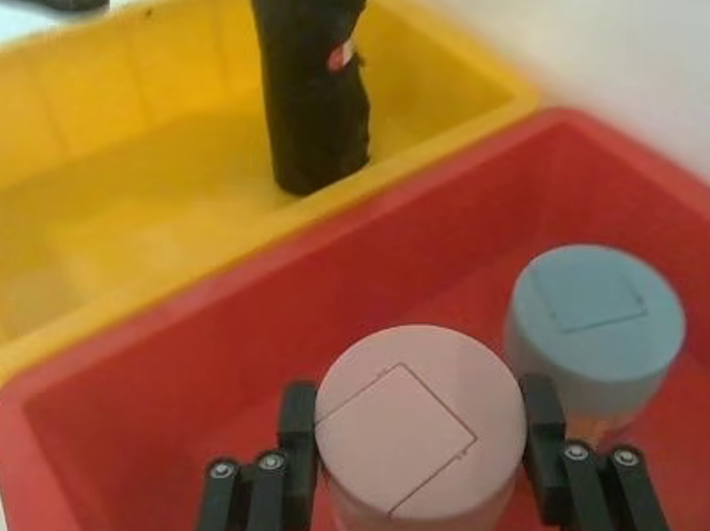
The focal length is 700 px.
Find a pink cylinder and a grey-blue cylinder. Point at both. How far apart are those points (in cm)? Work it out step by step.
Pink cylinder: at (420, 422), depth ≈ 17.1 cm
Grey-blue cylinder: at (594, 323), depth ≈ 20.1 cm
Difference across the image ≈ 5.6 cm
Depth difference = 20.1 - 17.1 = 3.0 cm
Total distance = √(difference across the image² + depth difference²) = √(5.6² + 3.0²) = 6.4 cm
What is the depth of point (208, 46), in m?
0.374
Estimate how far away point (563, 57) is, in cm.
31.0
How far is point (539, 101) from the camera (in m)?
0.296
